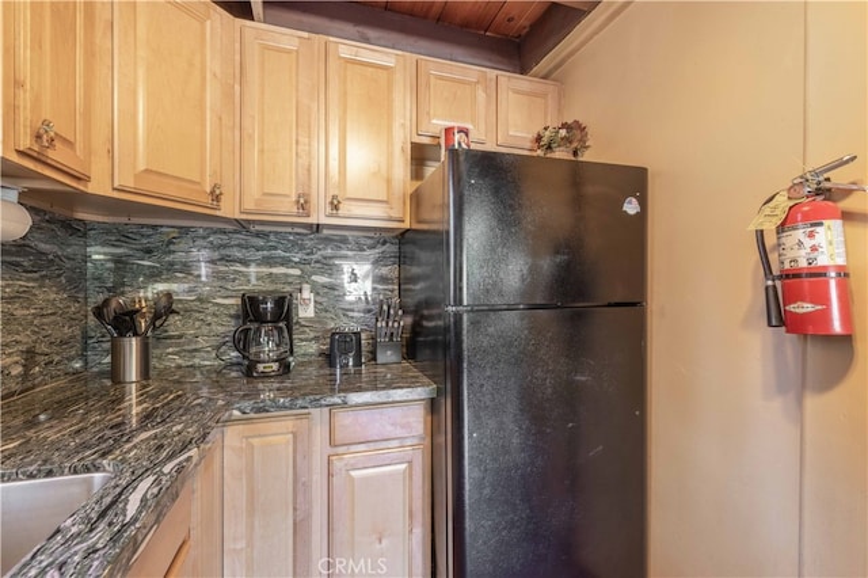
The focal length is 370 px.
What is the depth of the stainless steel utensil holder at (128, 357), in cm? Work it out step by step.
Endpoints: (130, 336), (130, 383)
True size ≈ 17.3 cm
Size in the image = 383 − 336 = 47 px
Distance = focal length × true size ÷ size in the image = 370 × 17.3 ÷ 47 = 136.2 cm
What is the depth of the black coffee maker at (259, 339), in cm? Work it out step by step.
Endpoints: (263, 291), (263, 377)
True size ≈ 34.2 cm
Size in the image = 377 − 291 = 86 px
Distance = focal length × true size ÷ size in the image = 370 × 34.2 ÷ 86 = 147.1 cm
